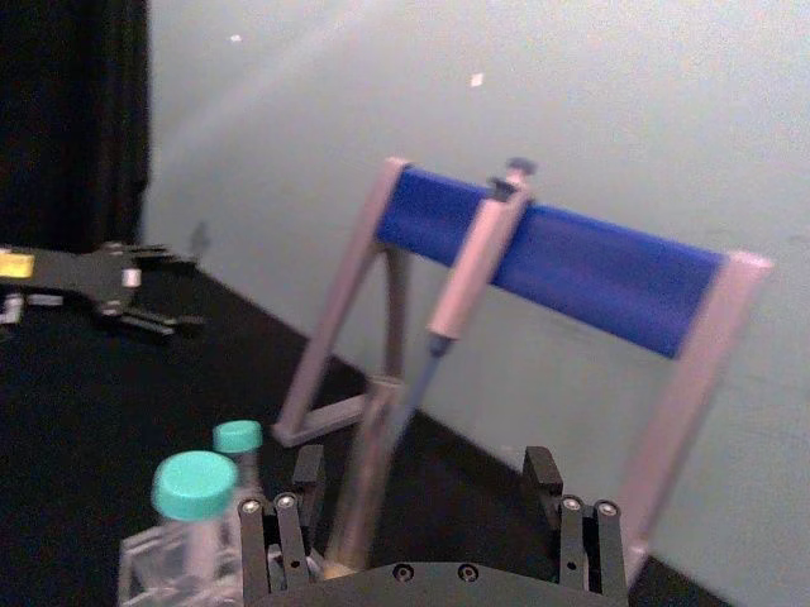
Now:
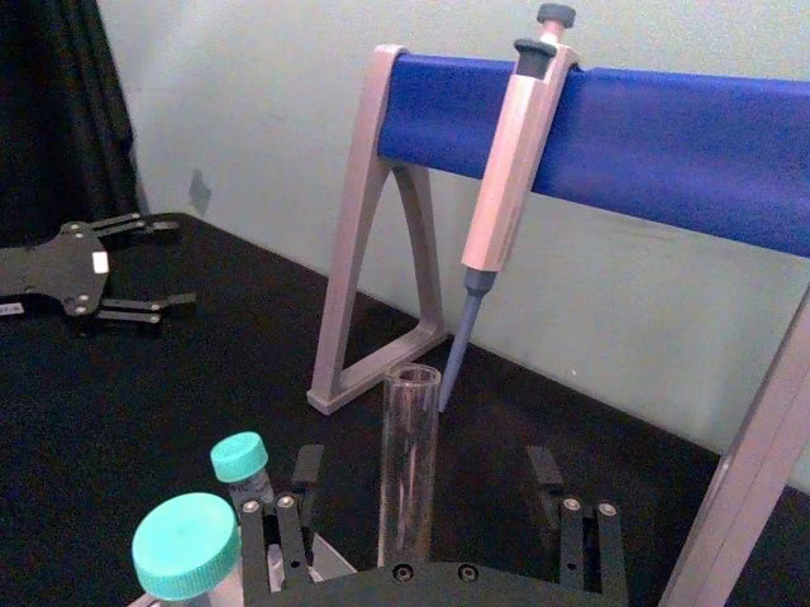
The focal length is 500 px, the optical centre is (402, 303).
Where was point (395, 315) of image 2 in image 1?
[358, 377]
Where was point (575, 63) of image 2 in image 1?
[532, 200]
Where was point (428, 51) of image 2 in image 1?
[426, 169]
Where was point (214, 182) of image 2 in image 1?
[216, 235]
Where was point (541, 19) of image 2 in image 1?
[512, 165]
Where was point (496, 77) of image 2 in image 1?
[474, 198]
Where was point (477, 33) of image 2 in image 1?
[466, 163]
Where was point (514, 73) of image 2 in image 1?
[490, 198]
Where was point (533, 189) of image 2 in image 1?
[493, 281]
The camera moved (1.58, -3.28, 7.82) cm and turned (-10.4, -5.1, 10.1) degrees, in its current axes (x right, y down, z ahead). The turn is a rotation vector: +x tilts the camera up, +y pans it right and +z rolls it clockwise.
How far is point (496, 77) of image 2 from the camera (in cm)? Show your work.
In image 1: (474, 198)
Lens distortion: small
With the camera's turn undone = (474, 198) rotated by (10.4, 5.1, -10.1) degrees = (496, 80)
Disparity in y = 80 - 77 = 3 px, too small to triangulate
Depth ≈ 28.7 cm
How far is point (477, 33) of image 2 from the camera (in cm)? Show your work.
In image 1: (466, 163)
Lens distortion: small
With the camera's turn undone = (466, 163) rotated by (10.4, 5.1, -10.1) degrees = (482, 42)
Disparity in y = 42 - 33 = 9 px, too small to triangulate
Depth ≈ 39.9 cm
